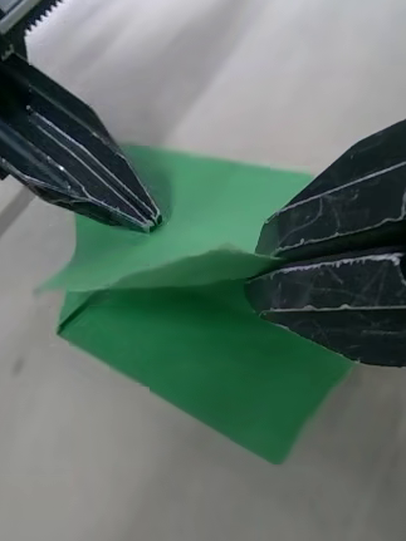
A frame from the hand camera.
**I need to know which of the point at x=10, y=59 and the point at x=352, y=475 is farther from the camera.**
The point at x=10, y=59 is farther.

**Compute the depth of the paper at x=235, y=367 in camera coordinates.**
4.3 inches, roughly.

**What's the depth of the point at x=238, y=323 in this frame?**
It's about 4.5 inches away.

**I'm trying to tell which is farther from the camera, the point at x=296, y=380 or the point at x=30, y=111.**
The point at x=30, y=111.

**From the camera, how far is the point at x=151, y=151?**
Estimated at 6.8 inches.

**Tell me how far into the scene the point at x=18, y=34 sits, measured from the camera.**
About 6.4 inches.

